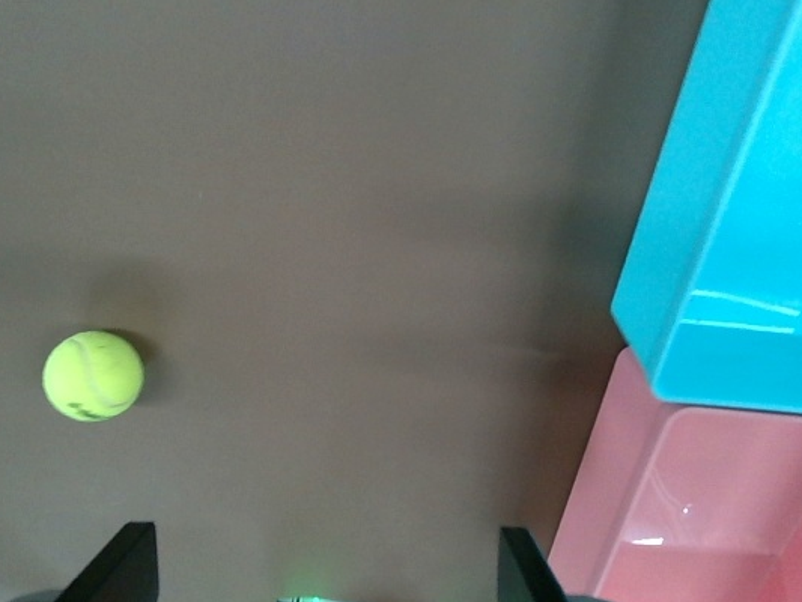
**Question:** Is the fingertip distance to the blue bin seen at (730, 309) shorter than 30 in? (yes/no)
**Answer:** Yes

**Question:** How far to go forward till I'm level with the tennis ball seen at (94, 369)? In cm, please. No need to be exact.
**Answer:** 24 cm from the fingertips.

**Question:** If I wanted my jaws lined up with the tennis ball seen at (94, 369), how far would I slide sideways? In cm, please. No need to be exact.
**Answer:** It comes to 18 cm left.

